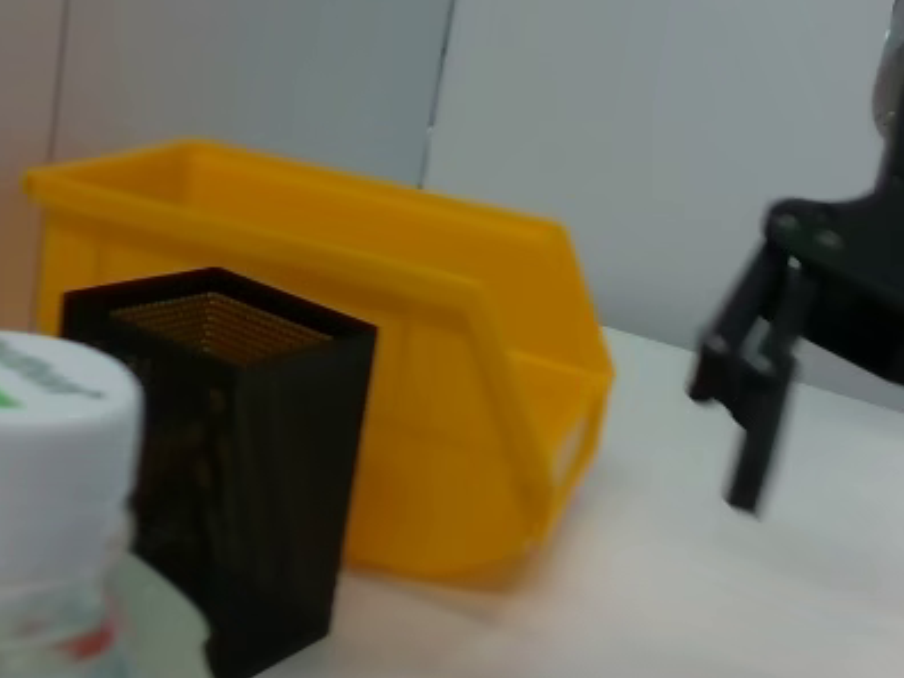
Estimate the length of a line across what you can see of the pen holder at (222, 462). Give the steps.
Physical span ≈ 13.0 cm
Edges: (198, 270), (323, 637)
Apparent span = sqrt((323 - 198)^2 + (637 - 270)^2) = 388 px
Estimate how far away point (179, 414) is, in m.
0.400
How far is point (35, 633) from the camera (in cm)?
16.2
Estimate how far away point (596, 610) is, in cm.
52.3
